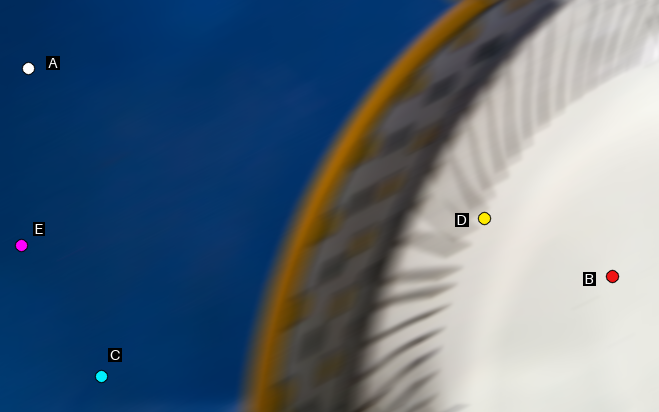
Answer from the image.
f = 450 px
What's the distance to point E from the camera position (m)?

0.106

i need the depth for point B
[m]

0.109

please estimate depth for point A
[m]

0.103

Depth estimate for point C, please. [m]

0.111

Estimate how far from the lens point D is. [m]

0.098

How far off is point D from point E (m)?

0.101

